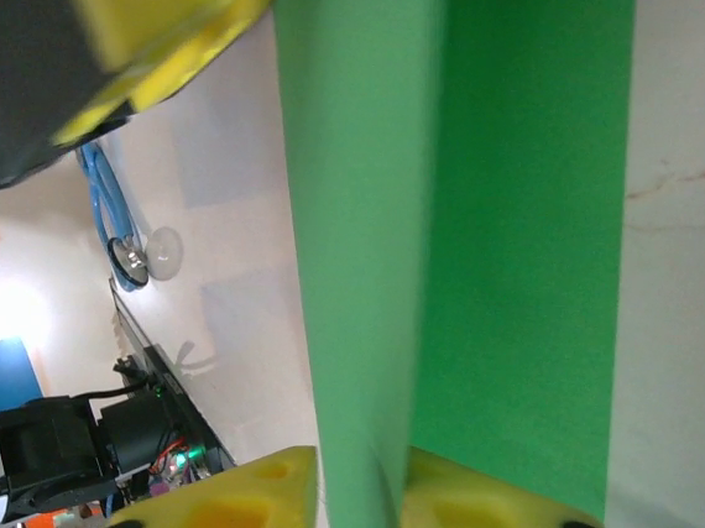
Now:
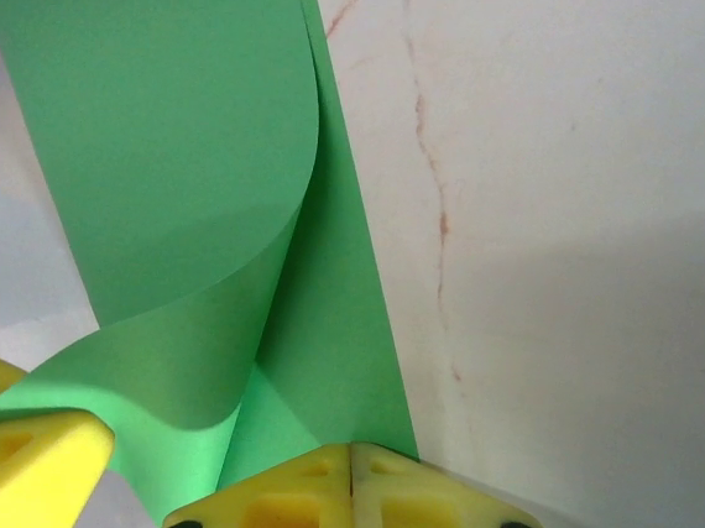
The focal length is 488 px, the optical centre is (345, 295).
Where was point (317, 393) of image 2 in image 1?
[558, 478]
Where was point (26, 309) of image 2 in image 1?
[247, 255]
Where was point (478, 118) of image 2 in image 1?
out of view
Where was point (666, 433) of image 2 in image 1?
out of view
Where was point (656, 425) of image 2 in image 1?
out of view
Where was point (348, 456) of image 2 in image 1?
on the gripper
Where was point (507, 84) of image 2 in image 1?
out of view
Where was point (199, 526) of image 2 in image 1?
on the gripper
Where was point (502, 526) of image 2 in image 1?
on the gripper
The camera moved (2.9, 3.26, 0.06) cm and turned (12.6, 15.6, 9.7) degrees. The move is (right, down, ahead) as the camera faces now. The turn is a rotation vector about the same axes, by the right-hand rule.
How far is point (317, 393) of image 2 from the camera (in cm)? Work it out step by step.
Same point in image 1: (558, 478)
Lens distortion: small
With the camera's turn undone = (558, 478) rotated by (-12.6, -15.6, -9.7) degrees = (463, 560)
Parallax in y = 560 − 393 = 167 px
Pixels from centre = 560 − 295 = 265 px
Depth = (focal length × move down − pixels from centre × move ahead) / parallax = (488 × 3.26 − 265 × 0.06) / 167 = (1590.88 − 15.9) / 167 = 1574.98 / 167 = 9.4 cm
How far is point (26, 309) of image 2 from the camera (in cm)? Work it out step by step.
Same point in image 1: (247, 255)
Lens distortion: small
With the camera's turn undone = (247, 255) rotated by (-12.6, -15.6, -9.7) degrees = (99, 396)
Parallax in y = 396 − 309 = 87 px
Pixels from centre = 396 − 295 = 101 px
Depth = (focal length × move down − pixels from centre × move ahead) / parallax = (488 × 3.26 − 101 × 0.06) / 87 = (1590.88 − 6.06) / 87 = 1584.82 / 87 = 18.2 cm
